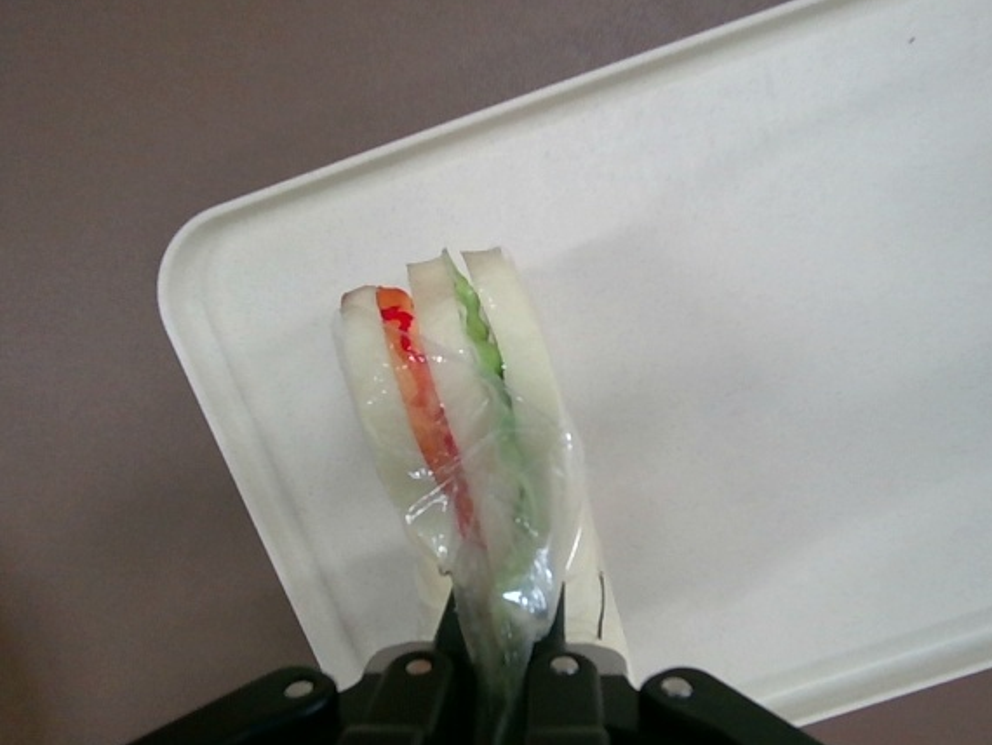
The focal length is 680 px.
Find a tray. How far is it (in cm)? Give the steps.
Position in the image: (837, 321)
Edge pixels: (613, 67), (814, 721)
Span in pixels = √((814 − 613)² + (721 − 67)²) = 684 px
Real span ≈ 27.3 cm
Distance from the camera = focal length × real span / span in pixels = 680 × 27.3 / 684 = 27.1 cm
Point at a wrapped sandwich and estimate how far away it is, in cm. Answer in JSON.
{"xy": [460, 458], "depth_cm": 15.0}
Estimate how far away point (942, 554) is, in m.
0.274
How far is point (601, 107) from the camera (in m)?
0.237
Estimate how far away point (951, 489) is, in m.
0.268
